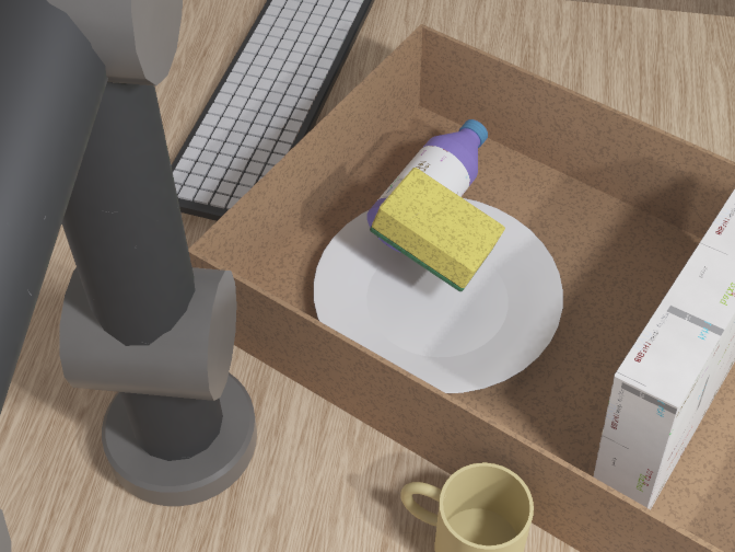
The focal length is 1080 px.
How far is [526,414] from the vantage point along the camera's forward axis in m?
1.03

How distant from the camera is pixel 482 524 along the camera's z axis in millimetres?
963

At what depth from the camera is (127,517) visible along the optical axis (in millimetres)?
974

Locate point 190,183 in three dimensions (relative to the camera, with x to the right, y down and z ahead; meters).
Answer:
(-0.195, -0.102, 1.202)

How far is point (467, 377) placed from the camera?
3.415 ft

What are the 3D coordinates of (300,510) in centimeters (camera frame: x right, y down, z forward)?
(-6.0, 21.1, 97.6)

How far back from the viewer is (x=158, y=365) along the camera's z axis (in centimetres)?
83.2

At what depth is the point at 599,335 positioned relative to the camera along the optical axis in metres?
1.09

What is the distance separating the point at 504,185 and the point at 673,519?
0.42m

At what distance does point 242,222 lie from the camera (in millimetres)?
1063

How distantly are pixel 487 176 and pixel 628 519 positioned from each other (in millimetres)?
481

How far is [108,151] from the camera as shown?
67.1cm

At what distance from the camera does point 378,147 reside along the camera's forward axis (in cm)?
125.6

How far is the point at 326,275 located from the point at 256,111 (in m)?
0.27

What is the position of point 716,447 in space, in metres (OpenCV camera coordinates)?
(0.329, 0.161, 1.010)

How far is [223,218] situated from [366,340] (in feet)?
0.61

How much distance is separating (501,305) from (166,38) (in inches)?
22.14

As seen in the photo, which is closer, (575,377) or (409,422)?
(409,422)

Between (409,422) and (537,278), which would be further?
(537,278)

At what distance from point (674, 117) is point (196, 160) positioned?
1.864 ft
